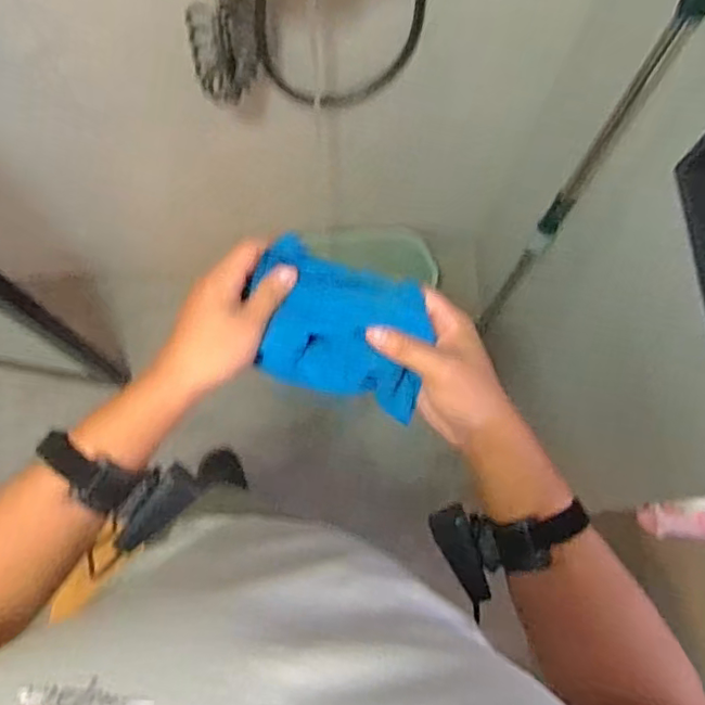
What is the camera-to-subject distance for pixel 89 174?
3.834 feet

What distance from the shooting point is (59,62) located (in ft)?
3.14

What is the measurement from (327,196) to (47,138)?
0.55 metres

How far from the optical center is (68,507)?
41.6 cm

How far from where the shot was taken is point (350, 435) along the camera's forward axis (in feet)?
4.90

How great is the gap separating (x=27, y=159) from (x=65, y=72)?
0.699ft

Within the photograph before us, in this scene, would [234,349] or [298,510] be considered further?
[298,510]

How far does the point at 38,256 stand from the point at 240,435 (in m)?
0.61

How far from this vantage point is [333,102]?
41.47 inches

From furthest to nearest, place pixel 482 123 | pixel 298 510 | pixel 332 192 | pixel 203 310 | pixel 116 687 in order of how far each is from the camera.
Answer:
pixel 298 510
pixel 332 192
pixel 482 123
pixel 203 310
pixel 116 687

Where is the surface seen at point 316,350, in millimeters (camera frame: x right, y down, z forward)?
(-27, -1, 470)

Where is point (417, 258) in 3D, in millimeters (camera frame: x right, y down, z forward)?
(152, -221, 1477)

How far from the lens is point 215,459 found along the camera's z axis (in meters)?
1.55

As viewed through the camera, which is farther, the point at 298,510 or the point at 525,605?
the point at 298,510

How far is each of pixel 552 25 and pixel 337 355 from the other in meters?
0.81

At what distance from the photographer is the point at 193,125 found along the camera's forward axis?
1.10 metres

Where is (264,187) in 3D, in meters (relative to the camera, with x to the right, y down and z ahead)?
(-0.175, -0.327, 1.242)

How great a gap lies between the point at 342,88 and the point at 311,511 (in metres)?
0.95

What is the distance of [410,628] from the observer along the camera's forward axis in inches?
12.95

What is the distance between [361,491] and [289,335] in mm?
1062

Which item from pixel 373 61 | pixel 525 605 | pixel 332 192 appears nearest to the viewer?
pixel 525 605

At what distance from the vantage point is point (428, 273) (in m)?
1.49

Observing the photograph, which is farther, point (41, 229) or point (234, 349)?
point (41, 229)
